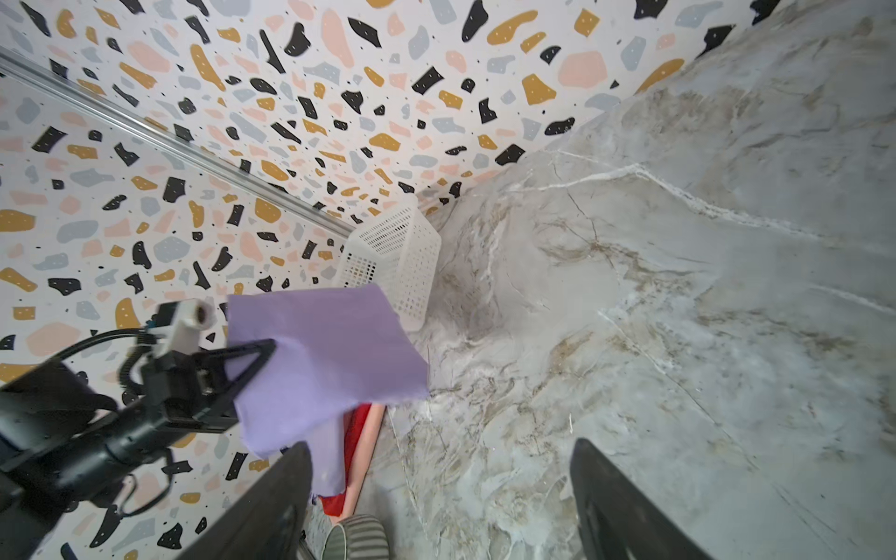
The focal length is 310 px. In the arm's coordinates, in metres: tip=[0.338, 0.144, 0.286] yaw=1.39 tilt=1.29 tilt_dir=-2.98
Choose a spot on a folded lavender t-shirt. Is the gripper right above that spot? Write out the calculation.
Folded lavender t-shirt: at (329, 358)
Where the gripper would land: (710, 504)
Gap right in the image ≈ -0.230 m
Gap up in the image ≈ 0.123 m
Image right, in the arm's axes = (cos(yaw), sin(yaw)) = (cos(1.39), sin(1.39)) = (0.180, 0.984)
Image up, in the arm's axes = (-sin(yaw), cos(yaw)) = (-0.984, 0.180)
Move = gap right × image right + gap up × image up = -0.230 × (0.180, 0.984) + 0.123 × (-0.984, 0.180) = (-0.162, -0.204) m
New position = tip + move = (0.338, 0.144) + (-0.162, -0.204) = (0.176, -0.060) m
Distance to move = √((-0.162)² + (-0.204)²) = 0.260 m
Lined up (within 0.02 m)? 0.260 ≥ 0.02, so no
